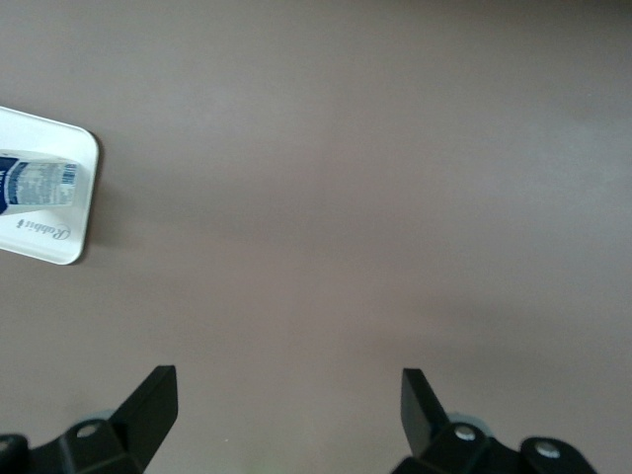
<question>Find the depth of the milk at (x=39, y=184). (Unit: cm) Number only.</question>
<answer>53.3</answer>
<question>What's the depth to the surface at (x=272, y=237), in cm? Number only.</question>
<answer>59.4</answer>
<question>How far does the surface at (x=433, y=318) lie from the point of view of this shot, in cm? Number only.</question>
<answer>59.8</answer>
<question>Work out how far the surface at (x=333, y=347) is from the camera's viewpoint. (Unit: cm) Number only.</question>
<answer>61.4</answer>
